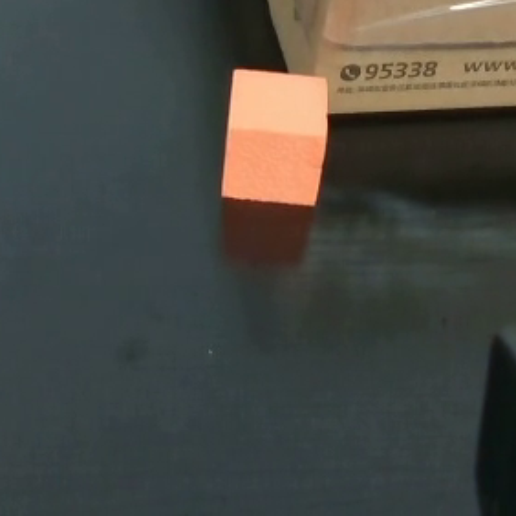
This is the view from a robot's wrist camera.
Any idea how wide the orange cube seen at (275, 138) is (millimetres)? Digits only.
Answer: 37
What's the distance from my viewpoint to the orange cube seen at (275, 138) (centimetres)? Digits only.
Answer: 41.0
